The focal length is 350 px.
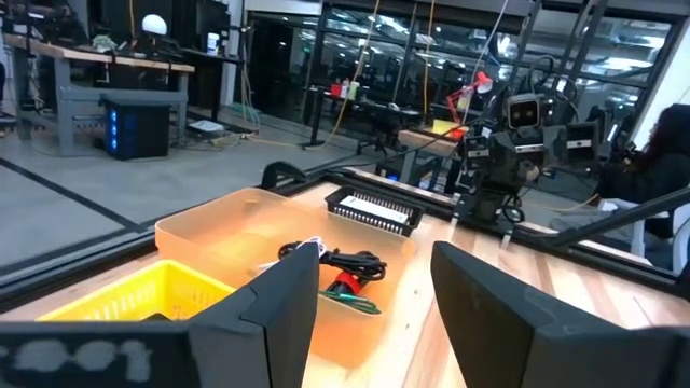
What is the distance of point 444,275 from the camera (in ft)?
0.312

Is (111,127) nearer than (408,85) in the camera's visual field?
Yes

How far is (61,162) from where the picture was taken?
2653mm

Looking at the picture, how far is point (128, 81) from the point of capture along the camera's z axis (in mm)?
3027

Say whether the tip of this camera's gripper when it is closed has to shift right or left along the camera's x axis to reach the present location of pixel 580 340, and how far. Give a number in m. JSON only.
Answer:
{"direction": "right", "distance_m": 0.023}

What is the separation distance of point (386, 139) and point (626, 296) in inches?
169.65

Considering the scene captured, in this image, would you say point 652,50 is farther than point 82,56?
Yes

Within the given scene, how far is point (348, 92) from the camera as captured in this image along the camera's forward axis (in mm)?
4582

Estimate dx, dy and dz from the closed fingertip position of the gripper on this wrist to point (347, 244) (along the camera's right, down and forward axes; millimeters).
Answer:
(-10, 46, 377)

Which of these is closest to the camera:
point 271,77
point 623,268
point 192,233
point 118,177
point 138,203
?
point 192,233

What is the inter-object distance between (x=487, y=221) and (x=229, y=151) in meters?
3.589

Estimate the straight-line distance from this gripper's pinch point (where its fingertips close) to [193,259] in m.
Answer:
0.288

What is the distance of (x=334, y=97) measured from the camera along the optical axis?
466.4 centimetres

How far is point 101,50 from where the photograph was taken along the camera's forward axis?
8.876ft

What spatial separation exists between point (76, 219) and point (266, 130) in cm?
340.4

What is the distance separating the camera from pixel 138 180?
2641mm

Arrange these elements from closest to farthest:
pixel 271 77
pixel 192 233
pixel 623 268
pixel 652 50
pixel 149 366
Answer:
pixel 149 366 < pixel 192 233 < pixel 623 268 < pixel 652 50 < pixel 271 77

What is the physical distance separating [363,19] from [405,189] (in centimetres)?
437.3

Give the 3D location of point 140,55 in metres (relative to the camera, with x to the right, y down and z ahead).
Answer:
(-1.803, -1.240, 3.022)

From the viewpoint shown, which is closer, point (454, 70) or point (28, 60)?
point (28, 60)

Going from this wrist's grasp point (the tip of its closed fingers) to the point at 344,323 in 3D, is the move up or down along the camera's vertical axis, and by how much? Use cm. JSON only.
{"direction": "down", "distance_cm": 9.1}

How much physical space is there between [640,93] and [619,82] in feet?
0.784

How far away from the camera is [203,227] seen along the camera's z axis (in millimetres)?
426

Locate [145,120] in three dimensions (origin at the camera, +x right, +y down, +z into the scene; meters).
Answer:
(-1.734, -0.663, 2.975)

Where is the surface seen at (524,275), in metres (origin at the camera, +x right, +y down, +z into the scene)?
(0.293, 0.129, 0.575)

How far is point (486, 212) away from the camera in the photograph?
71.9 cm

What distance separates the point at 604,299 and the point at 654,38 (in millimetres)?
4636
